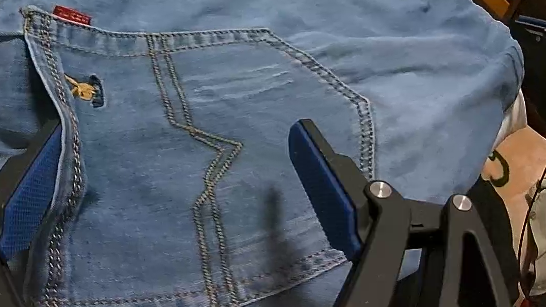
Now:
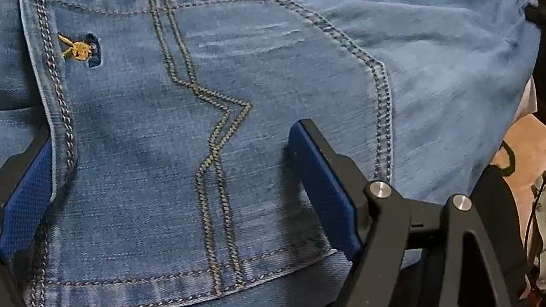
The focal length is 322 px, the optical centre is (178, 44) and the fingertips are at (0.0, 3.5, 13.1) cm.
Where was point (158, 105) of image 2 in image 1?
[158, 146]
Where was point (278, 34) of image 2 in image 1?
[269, 76]
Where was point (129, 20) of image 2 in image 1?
[130, 63]
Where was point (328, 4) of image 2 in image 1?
[317, 43]
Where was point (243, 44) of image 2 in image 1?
[236, 87]
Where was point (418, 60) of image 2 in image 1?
[404, 95]
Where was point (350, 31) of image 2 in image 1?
[338, 69]
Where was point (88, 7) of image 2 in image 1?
[91, 50]
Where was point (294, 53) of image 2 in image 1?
[283, 94]
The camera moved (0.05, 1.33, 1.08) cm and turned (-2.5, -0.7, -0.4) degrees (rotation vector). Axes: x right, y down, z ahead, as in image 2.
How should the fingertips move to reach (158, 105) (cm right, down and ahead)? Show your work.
Same point in image 1: (158, 146)
Lens distortion: too large to triangulate
Estimated depth: about 11.7 cm
Right of the camera = (x - centre x) * depth / focal length = (158 - 178) * 11.7 / 322 = -0.7 cm
Down from the camera = (y - centre y) * depth / focal length = (105 - 44) * 11.7 / 322 = 2.2 cm
From the fingertips = (right, down, depth) - fingertips = (-0.7, 2.2, 11.7) - (0.0, 3.5, 13.1) = (-0.7, -1.3, -1.4) cm
Between the fingers? maybe
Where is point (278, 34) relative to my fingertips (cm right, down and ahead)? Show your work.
Same point in image 1: (269, 76)
Lens distortion: small
Corrected for the turn = (269, 76) rotated by (2.5, 0.7, 0.4) degrees = (273, 63)
Parallax in y = 63 - 34 = 29 px
Pixels from centre = 63 - 44 = 19 px
Depth = (focal length * move down - pixels from centre * move ahead) / parallax = (322 * 1.33 - 19 * 1.08) / 29 = (428.26 - 20.52) / 29 = 407.74 / 29 = 14.1 cm
Right of the camera = (x - centre x) * depth / focal length = (278 - 178) * 14.1 / 322 = 4.4 cm
Down from the camera = (y - centre y) * depth / focal length = (34 - 44) * 14.1 / 322 = -0.4 cm
From the fingertips = (right, down, depth) - fingertips = (4.4, -0.4, 14.1) - (0.0, 3.5, 13.1) = (4.4, -3.9, 1.0) cm
Between the fingers? no
